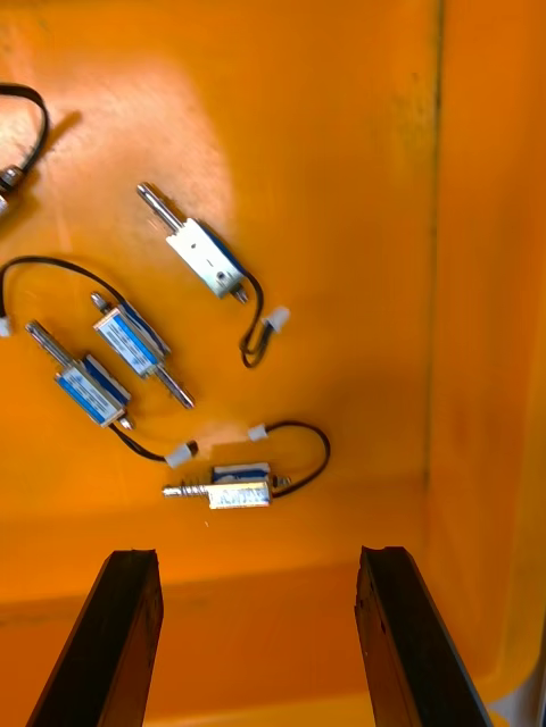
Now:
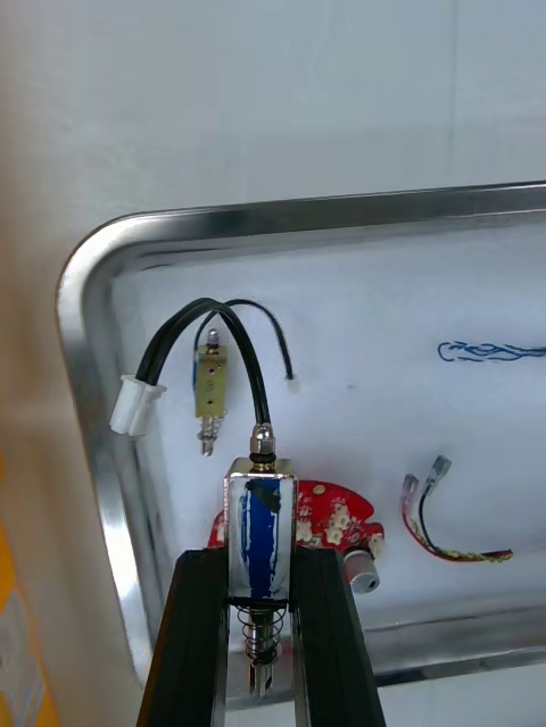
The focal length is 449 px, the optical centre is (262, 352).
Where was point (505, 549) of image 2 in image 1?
out of view
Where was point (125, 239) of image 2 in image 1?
out of view
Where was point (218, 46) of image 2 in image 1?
out of view
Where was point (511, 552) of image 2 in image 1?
out of view
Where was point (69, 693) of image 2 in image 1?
out of view
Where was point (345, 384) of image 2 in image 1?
out of view
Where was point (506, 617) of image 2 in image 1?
out of view
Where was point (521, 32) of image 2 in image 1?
out of view
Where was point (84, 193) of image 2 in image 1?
out of view
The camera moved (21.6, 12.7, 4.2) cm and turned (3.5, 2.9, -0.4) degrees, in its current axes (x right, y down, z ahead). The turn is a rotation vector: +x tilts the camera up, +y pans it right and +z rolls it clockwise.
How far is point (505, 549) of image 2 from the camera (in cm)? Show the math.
Same point in image 1: out of view, so can't triangulate
Estimated depth ~ 25.7 cm
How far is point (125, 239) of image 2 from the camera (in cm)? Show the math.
Same point in image 1: out of view, so can't triangulate
Estimated depth ~ 16.7 cm
